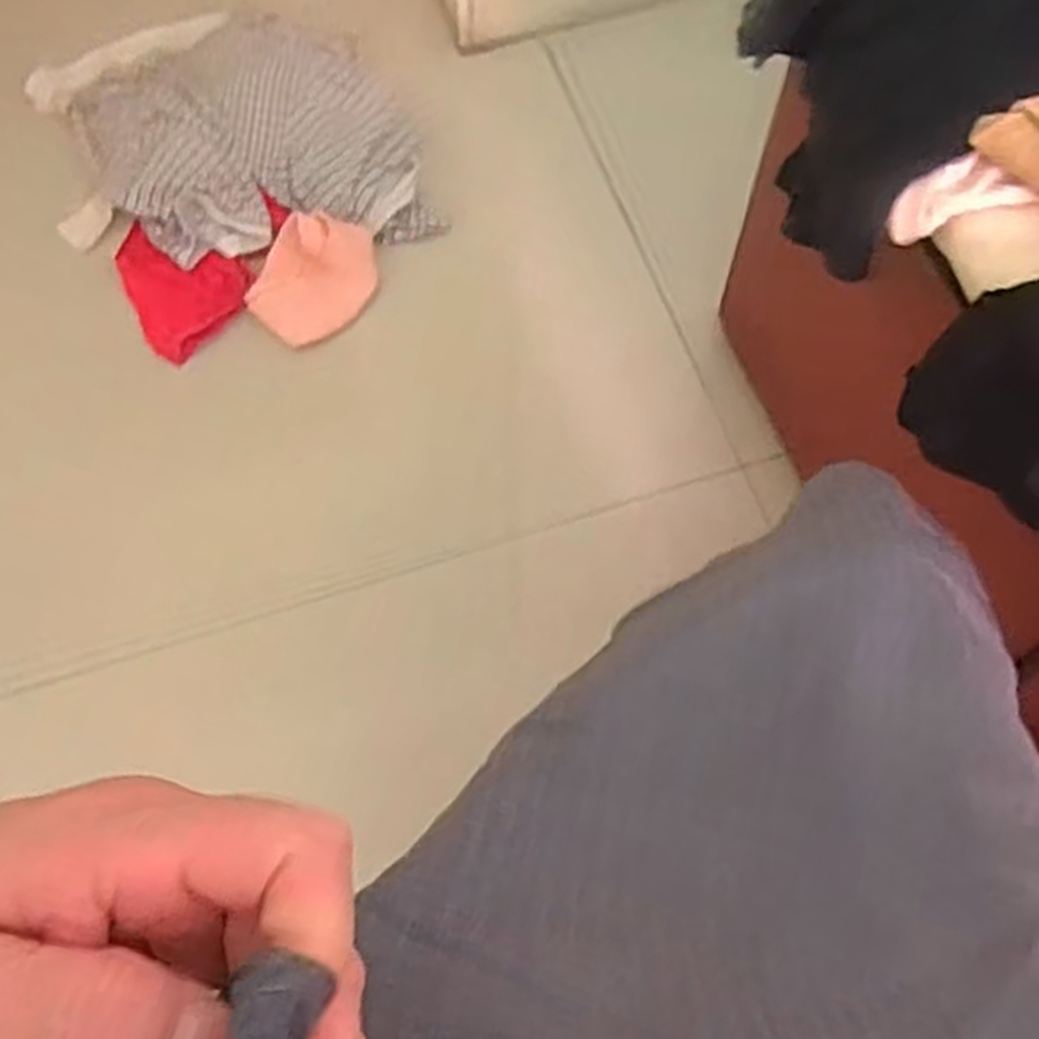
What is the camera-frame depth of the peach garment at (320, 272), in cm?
113.6
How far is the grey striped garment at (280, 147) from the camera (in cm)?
116.5
